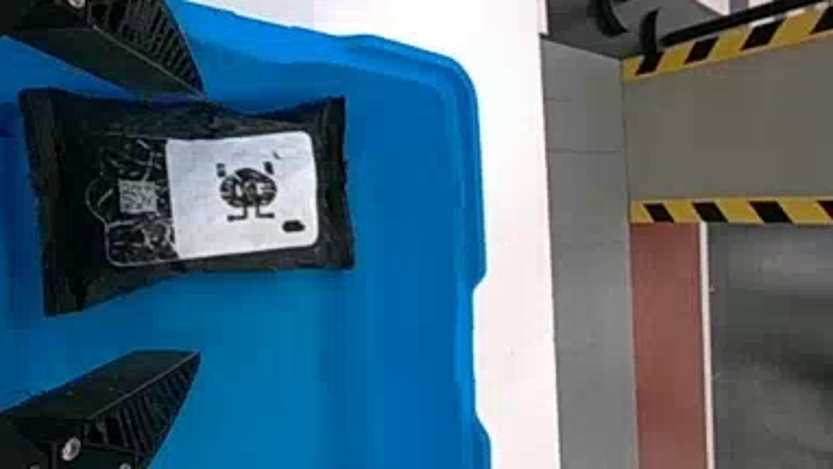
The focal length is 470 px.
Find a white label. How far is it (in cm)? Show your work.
Pixel: (240, 177)
Edge pixels: (170, 200), (314, 186)
Span in the image = √((314 − 170)² + (200 − 186)²) = 145 px
Actual span ≈ 6.4 cm
Depth = focal length × actual span ÷ span in the image = 470 × 6.4 ÷ 145 = 20.7 cm
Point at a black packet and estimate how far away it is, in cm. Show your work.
Pixel: (179, 190)
Edge pixels: (39, 202), (344, 166)
Span in the image = √((344 − 39)² + (202 − 166)²) = 307 px
Actual span ≈ 13.2 cm
Depth = focal length × actual span ÷ span in the image = 470 × 13.2 ÷ 307 = 20.2 cm
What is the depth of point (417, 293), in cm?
27.2
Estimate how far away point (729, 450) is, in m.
2.97
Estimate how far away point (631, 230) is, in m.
2.21
